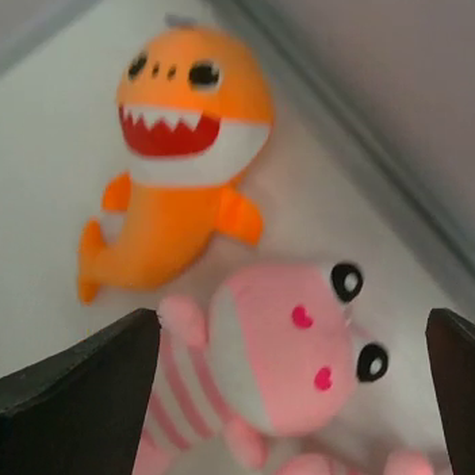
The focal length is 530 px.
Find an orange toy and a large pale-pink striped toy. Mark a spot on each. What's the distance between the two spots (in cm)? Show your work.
Orange toy: pixel (192, 96), depth ~ 34.5 cm
Large pale-pink striped toy: pixel (268, 364), depth ~ 32.1 cm
Gap across the image ~ 17.7 cm
Depth gap = 34.5 - 32.1 = 2.4 cm
Total distance = sqrt(gap across the image**2 + depth gap**2) = sqrt(17.7**2 + 2.4**2) = 17.9 cm
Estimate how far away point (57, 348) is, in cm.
42.4
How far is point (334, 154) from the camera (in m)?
0.43
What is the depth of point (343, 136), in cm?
45.5
